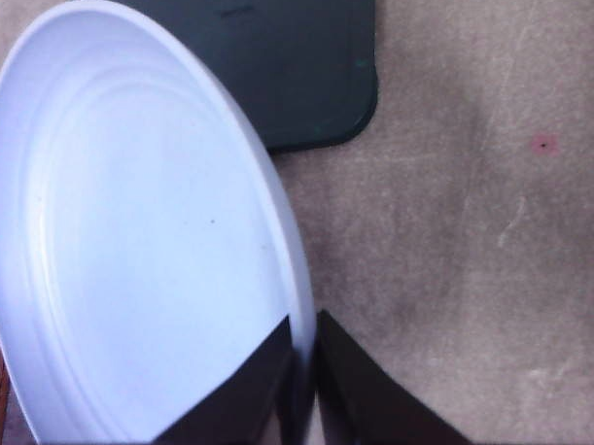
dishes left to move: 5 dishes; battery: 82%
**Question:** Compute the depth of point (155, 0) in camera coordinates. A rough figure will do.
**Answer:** 0.32 meters

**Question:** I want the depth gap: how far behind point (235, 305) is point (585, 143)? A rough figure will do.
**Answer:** 0.03 meters

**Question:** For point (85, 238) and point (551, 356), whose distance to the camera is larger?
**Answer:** point (85, 238)

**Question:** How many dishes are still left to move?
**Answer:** 5 dishes

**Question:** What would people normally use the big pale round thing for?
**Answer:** It is normally used for serving or eating food.

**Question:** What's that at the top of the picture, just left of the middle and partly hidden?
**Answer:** A dark, flat object with rounded corners

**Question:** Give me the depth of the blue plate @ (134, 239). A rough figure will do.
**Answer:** 0.19 meters

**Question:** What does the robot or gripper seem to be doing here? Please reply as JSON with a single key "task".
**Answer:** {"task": "handling a plate"}

